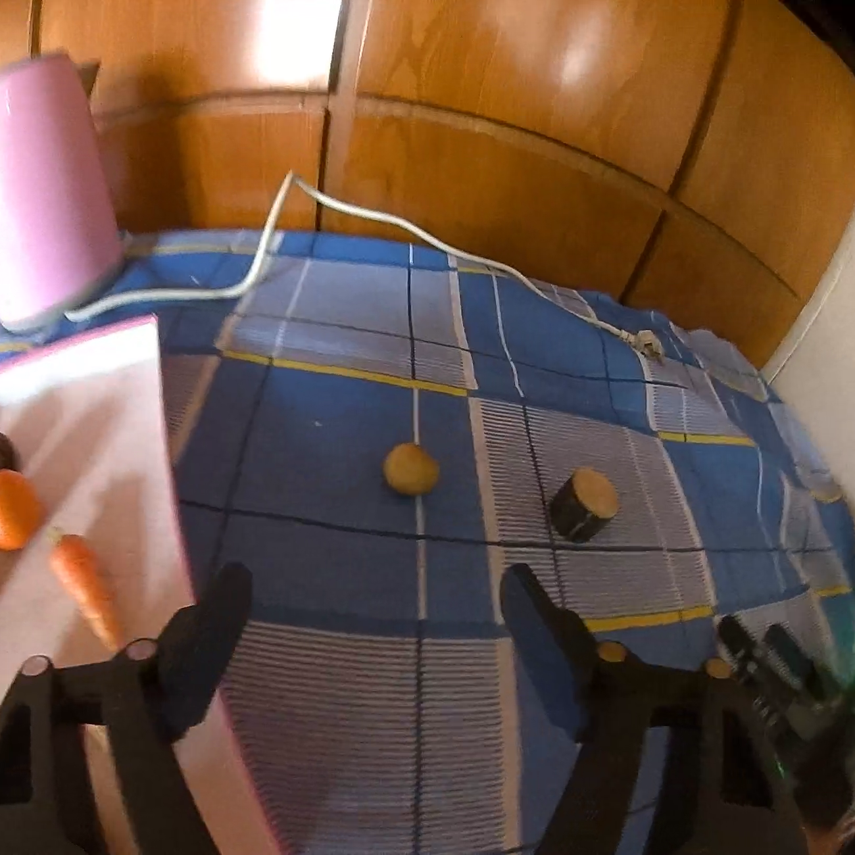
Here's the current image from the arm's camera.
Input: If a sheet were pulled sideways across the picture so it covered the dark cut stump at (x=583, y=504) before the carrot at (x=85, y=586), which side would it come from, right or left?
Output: Right.
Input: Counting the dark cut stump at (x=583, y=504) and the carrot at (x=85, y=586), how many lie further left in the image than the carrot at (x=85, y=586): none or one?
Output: None.
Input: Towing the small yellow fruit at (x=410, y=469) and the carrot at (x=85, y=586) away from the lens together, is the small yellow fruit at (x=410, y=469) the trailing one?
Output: No.
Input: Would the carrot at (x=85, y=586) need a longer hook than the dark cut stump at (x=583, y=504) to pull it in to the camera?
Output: No.
